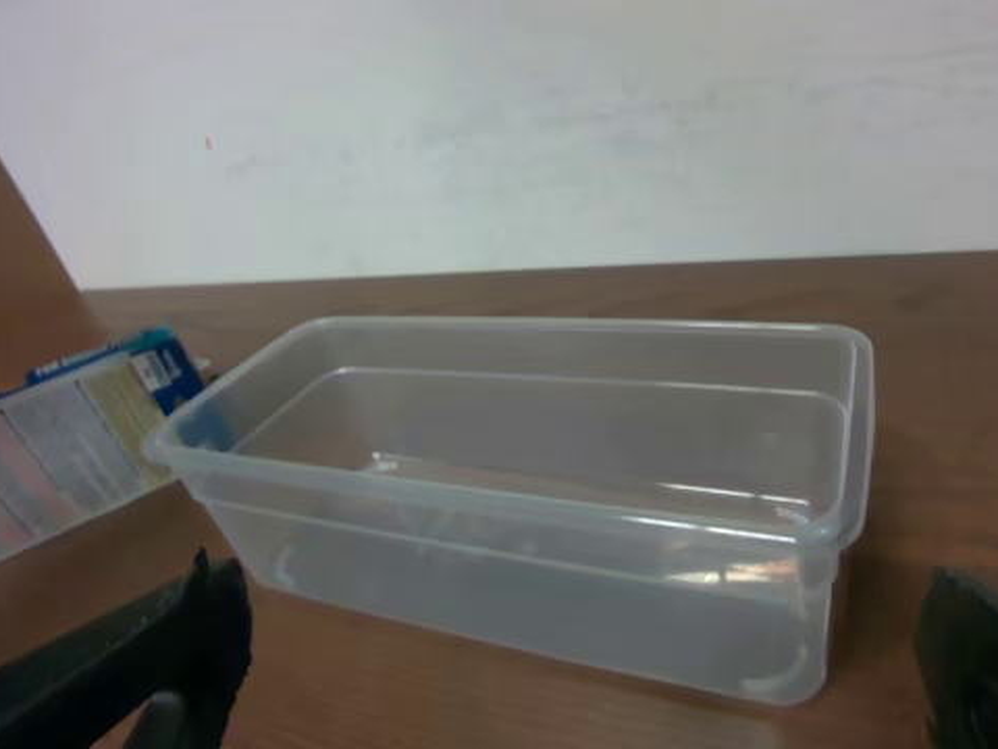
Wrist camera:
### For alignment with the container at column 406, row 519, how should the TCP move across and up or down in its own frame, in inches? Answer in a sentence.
To line the gripper up with the container at column 406, row 519 in its own frame, it should move 2.7 in to the left and 3.5 in down.

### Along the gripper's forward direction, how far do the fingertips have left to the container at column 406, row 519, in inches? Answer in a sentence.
The fingertips would draw level with the container at column 406, row 519 after a forward move of 5.6 in.

